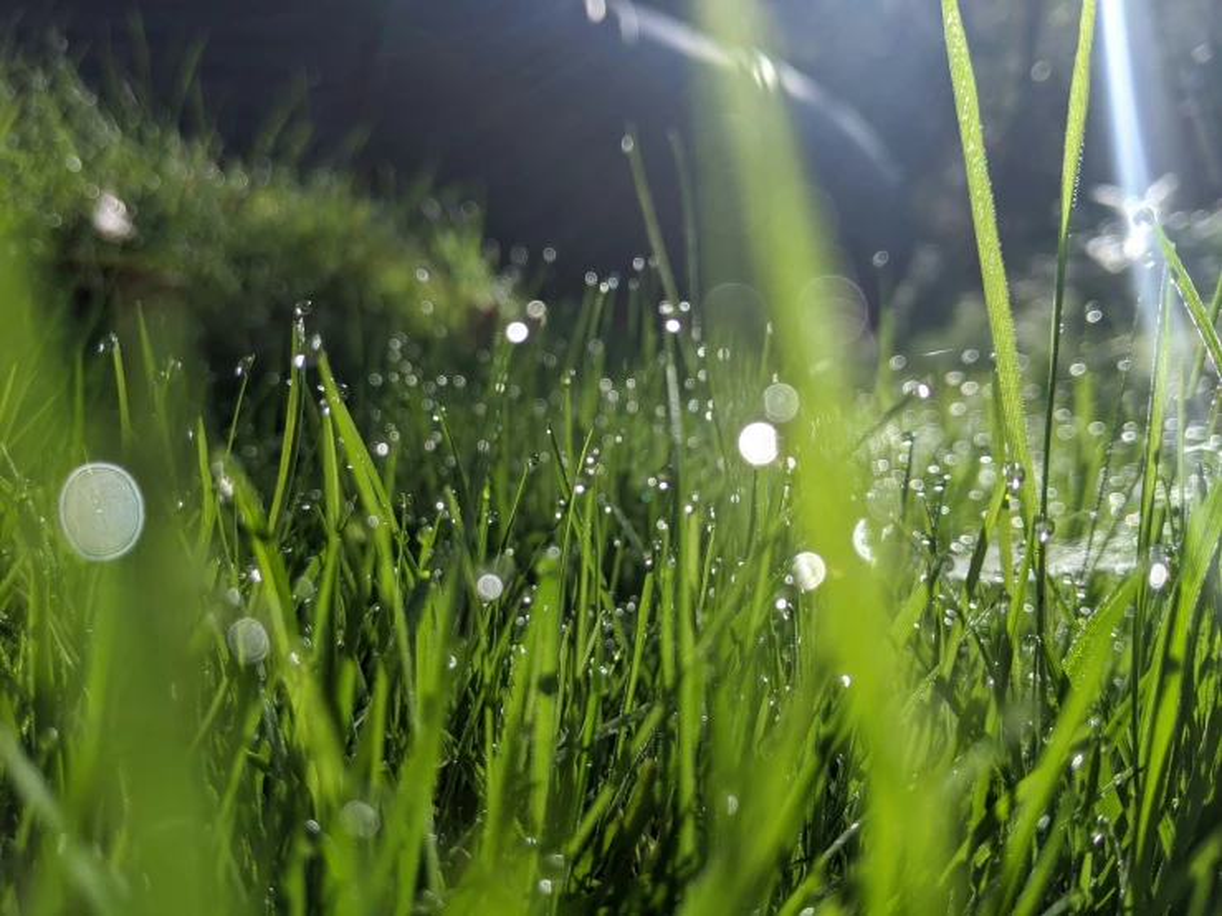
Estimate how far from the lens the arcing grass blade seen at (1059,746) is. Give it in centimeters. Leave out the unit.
18.8

